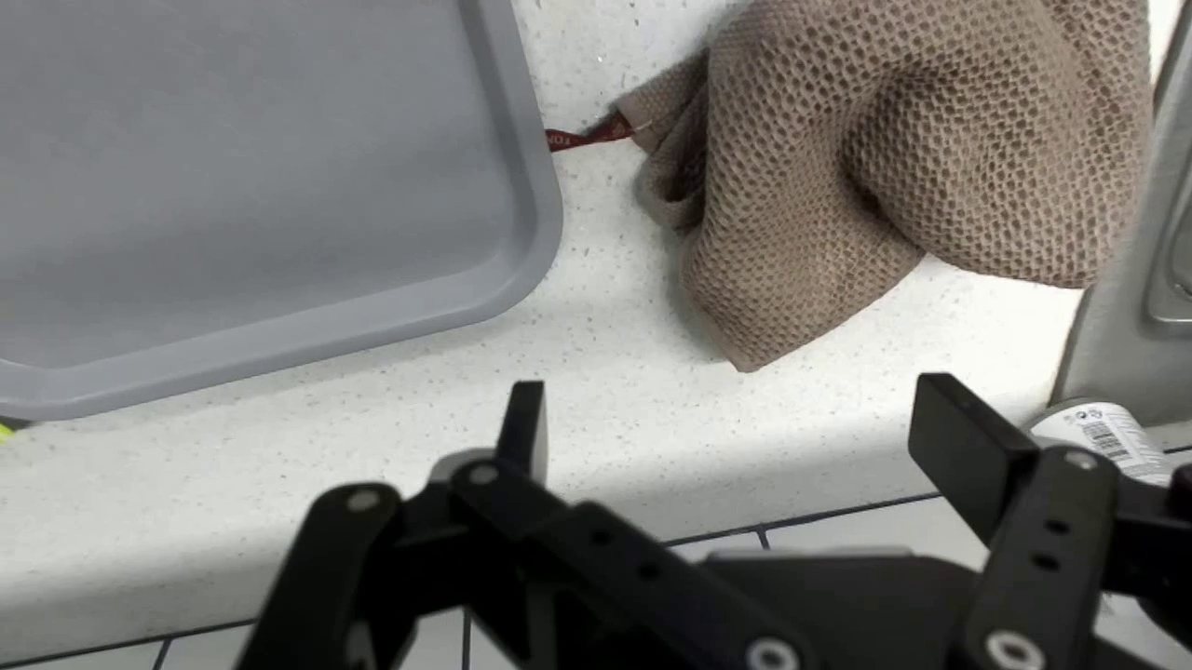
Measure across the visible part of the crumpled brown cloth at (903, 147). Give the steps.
Real size: about 21.3 cm
Edge pixels: (649, 212), (1151, 85)
Size in pixels = sqrt((1151 - 649)^2 + (212 - 85)^2) = 518 px
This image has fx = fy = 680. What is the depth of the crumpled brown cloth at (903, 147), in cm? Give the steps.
Depth = focal length * real size / size in pixels = 680 * 21.3 / 518 = 28.0 cm
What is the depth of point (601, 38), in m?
0.277
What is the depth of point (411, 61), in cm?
26.9
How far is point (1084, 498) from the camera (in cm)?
9.7
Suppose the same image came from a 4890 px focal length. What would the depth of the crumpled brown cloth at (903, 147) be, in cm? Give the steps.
Depth = focal length * real size / size in pixels = 4890 * 21.3 / 518 = 201.1 cm
